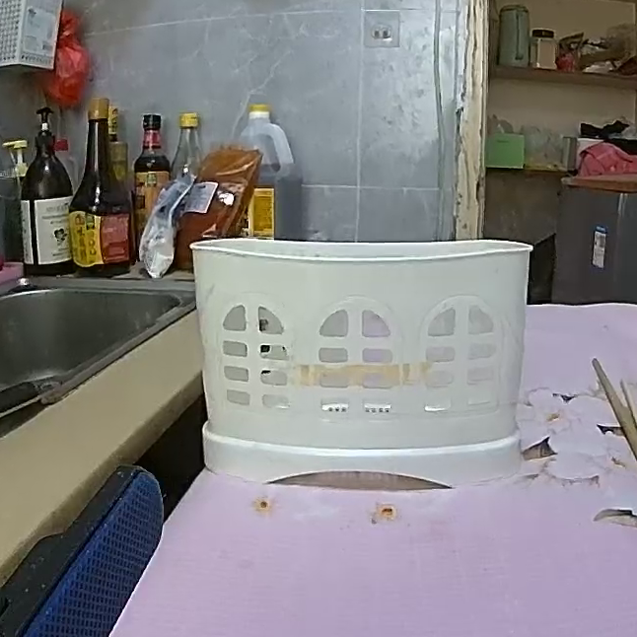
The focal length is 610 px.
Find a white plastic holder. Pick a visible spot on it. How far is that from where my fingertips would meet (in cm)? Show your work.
Where the fingertips would meet: pixel (402, 458), depth ≈ 13.1 cm
White plastic holder: pixel (362, 366), depth ≈ 31.0 cm
Ahead = object depth - fingertip depth = 31.0 - 13.1 = 17.9 cm
Right of the fingertips ≈ -2.1 cm
Down from the fingertips ≈ -0.1 cm
Distance = √(ahead² + right² + down²) = √(17.9² + (-2.1)² + (-0.1)²) = 18.0 cm
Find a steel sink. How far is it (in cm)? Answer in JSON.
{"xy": [36, 326], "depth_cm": 75.6}
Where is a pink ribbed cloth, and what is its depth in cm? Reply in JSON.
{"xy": [401, 622], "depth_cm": 21.6}
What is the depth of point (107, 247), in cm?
81.7
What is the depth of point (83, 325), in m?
0.771
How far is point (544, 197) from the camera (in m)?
2.259
